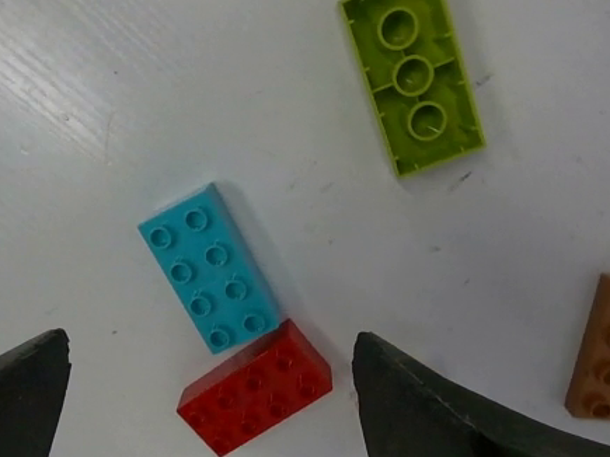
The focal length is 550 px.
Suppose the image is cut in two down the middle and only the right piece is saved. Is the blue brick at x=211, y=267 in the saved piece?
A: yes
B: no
B
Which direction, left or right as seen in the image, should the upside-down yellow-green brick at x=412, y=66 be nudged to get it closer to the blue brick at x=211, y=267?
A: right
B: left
B
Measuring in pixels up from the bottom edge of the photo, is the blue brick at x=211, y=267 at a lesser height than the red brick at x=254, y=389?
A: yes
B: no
B
